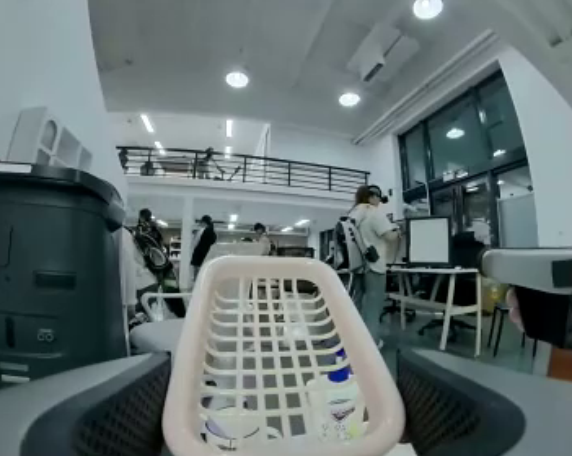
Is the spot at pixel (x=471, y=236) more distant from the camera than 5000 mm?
No.
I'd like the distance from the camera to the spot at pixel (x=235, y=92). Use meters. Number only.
5.833
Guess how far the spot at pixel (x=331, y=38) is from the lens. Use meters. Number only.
4.492
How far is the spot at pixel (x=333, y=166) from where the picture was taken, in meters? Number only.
6.806
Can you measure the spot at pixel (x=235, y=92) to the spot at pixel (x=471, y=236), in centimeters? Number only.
603.0
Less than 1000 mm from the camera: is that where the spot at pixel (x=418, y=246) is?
No.
